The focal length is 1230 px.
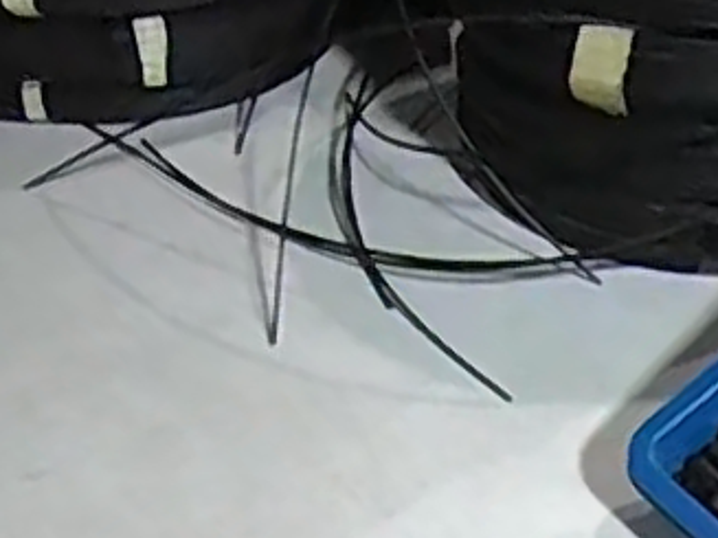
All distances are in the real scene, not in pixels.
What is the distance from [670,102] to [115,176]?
0.311 meters

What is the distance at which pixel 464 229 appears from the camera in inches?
26.38

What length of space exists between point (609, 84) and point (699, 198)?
7.0cm

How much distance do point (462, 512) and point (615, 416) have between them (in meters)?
0.090

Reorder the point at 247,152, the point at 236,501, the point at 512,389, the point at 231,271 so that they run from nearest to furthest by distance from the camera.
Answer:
the point at 236,501 < the point at 512,389 < the point at 231,271 < the point at 247,152

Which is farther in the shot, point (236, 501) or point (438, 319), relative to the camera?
point (438, 319)

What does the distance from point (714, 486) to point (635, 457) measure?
0.031 metres

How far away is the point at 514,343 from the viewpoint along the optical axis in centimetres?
58.1

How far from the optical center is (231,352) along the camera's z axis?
57.4 centimetres

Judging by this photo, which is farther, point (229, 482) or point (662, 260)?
point (662, 260)

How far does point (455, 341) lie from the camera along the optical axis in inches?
23.03

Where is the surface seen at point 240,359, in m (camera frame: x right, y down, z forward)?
(-0.055, 0.042, 0.570)

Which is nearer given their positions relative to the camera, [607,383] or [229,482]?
[229,482]

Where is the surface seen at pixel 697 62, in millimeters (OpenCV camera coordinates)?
(152, -93, 552)

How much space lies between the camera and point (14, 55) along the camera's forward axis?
72.2cm

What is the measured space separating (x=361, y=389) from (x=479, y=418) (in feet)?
0.185

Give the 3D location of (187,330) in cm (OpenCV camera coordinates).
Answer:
(-8.2, 3.0, 59.0)

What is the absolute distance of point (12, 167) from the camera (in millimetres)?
697

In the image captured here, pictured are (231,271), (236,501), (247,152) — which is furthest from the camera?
(247,152)

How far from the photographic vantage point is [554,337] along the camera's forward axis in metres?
0.586

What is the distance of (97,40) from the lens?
701mm

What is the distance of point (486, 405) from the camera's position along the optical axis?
0.549m

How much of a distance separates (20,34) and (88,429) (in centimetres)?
27.5
